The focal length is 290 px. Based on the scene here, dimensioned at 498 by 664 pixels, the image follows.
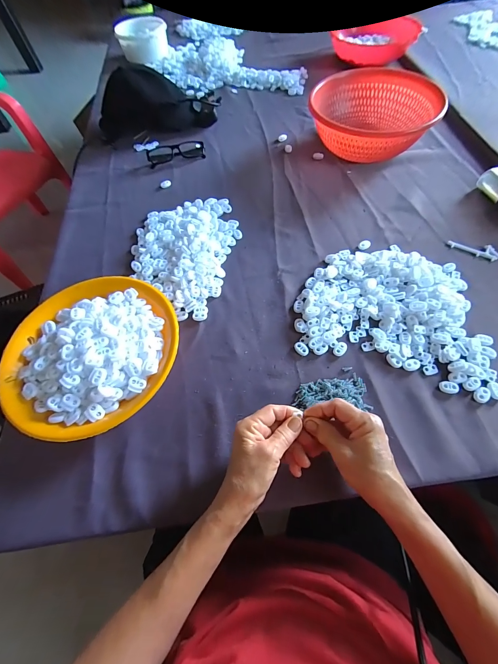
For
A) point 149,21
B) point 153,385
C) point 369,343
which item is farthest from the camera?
point 149,21

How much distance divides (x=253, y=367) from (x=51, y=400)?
0.862ft

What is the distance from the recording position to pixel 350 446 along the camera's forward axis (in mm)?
288

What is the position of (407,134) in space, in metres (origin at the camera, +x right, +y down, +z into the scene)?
(0.302, -0.378, 0.539)

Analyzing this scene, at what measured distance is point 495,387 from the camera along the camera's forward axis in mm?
371

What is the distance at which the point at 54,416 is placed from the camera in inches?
14.46

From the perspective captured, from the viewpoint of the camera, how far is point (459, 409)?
1.216ft

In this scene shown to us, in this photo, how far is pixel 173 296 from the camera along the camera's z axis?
468mm

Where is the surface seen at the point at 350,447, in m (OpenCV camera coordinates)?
(0.101, 0.115, 0.288)

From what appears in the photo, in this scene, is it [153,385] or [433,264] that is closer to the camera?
[153,385]

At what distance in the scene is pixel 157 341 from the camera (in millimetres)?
407

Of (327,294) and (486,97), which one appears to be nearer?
(327,294)

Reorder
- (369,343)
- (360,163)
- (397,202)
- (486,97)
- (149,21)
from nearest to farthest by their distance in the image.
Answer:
(369,343) < (397,202) < (360,163) < (486,97) < (149,21)

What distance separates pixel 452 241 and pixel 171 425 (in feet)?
1.82

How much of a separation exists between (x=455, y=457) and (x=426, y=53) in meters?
1.15

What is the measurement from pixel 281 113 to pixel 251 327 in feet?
2.17

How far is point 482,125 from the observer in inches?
25.81

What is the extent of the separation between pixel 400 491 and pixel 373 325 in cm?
23.2

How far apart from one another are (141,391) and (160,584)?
0.647 ft

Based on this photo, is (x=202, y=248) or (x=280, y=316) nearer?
(x=280, y=316)

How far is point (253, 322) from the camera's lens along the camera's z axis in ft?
1.48

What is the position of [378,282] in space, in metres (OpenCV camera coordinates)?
(0.210, -0.081, 0.463)

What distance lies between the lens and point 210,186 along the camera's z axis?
623 millimetres
